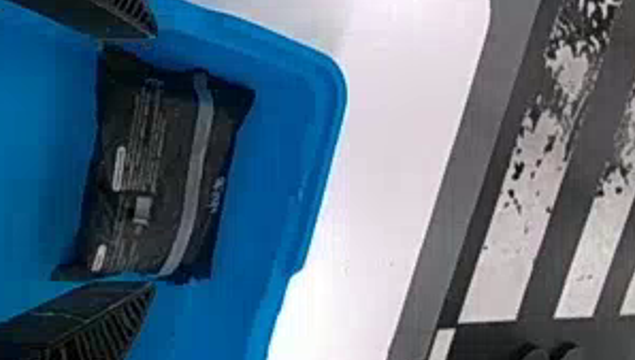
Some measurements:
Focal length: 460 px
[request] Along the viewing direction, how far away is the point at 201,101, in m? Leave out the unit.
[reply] 0.247
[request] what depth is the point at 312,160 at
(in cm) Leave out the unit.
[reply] 25.3
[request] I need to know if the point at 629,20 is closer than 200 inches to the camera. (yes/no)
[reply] Yes
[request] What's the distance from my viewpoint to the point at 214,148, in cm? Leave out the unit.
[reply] 25.5
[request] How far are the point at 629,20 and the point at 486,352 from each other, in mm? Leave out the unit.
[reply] 1560
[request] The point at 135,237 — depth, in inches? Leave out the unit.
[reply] 9.6
